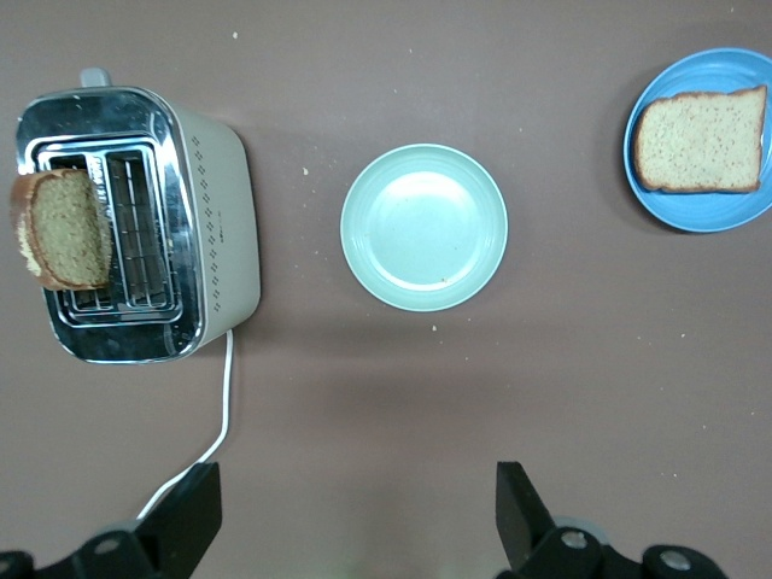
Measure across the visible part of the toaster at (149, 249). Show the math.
Real size ≈ 24.3 cm
Edges: (116, 86), (171, 358)
Size in the image = sqrt((171 - 116)^2 + (358 - 86)^2) = 278 px
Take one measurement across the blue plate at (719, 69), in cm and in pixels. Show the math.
Real size ≈ 19.6 cm
Edges: (697, 53), (697, 230)
Size in the image = 230 - 53 = 177 px
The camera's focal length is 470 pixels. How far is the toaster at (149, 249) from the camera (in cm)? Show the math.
Depth = focal length * real size / size in the image = 470 * 24.3 / 278 = 41.1 cm
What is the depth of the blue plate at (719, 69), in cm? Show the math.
Depth = focal length * real size / size in the image = 470 * 19.6 / 177 = 52.0 cm
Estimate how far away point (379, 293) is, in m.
0.579
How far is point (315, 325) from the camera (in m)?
0.611
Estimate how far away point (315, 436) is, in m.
0.638
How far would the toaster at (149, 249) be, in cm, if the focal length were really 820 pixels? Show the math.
Depth = focal length * real size / size in the image = 820 * 24.3 / 278 = 71.7 cm
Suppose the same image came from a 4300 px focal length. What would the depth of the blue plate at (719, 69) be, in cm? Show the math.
Depth = focal length * real size / size in the image = 4300 * 19.6 / 177 = 476.2 cm
